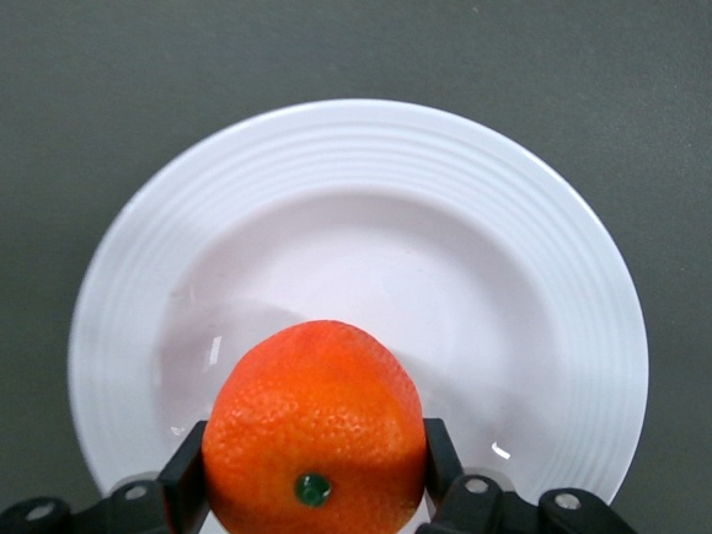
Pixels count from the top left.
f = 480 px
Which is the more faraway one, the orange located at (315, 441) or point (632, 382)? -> point (632, 382)
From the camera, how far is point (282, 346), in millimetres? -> 139
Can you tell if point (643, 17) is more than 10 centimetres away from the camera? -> yes
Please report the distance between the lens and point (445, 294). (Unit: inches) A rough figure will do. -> 8
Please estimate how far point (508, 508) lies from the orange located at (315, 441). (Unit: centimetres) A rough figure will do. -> 5
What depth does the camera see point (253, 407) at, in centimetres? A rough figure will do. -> 12
